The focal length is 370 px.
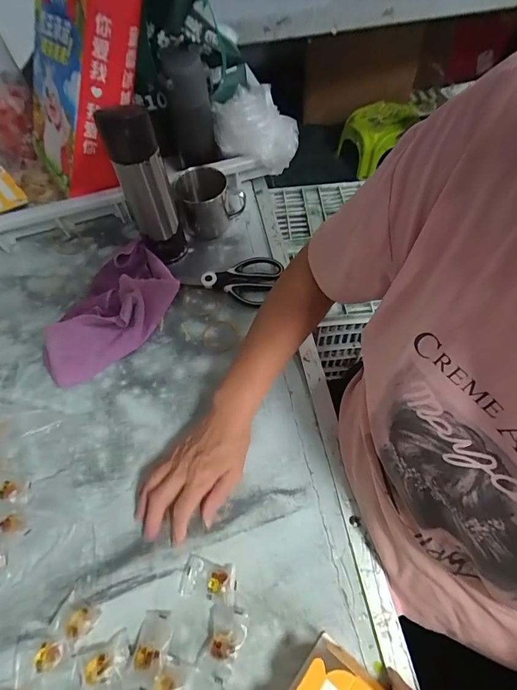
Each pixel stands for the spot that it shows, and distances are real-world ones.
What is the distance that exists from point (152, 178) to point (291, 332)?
0.933 ft

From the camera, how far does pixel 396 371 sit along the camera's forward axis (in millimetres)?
296

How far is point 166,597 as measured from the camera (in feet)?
1.232

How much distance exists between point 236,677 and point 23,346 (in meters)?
0.486

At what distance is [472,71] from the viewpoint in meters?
1.960

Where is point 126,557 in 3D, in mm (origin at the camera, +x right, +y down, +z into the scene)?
(-141, 227, 394)

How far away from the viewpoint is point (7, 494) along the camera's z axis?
16.63 inches

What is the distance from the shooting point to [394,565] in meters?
0.364

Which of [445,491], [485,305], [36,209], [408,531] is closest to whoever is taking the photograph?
[485,305]

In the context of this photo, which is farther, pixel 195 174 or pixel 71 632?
pixel 195 174

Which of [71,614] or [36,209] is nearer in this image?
[71,614]

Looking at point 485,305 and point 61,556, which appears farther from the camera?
point 61,556

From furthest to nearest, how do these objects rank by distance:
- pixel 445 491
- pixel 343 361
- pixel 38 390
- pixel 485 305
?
pixel 343 361 > pixel 38 390 > pixel 445 491 > pixel 485 305

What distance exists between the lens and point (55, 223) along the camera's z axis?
0.642 meters

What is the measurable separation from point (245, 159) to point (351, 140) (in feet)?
4.280

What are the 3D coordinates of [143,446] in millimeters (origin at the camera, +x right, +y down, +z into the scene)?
(-141, 125, 455)

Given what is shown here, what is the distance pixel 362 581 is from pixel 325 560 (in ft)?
0.133

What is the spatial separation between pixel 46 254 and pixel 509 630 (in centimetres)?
77.5

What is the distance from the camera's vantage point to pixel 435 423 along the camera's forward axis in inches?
10.70

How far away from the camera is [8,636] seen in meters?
0.363

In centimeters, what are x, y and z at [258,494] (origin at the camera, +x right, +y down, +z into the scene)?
(0.0, 17.0, 42.1)

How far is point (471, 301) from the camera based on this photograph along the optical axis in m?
0.245

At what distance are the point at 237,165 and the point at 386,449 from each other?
51.8cm
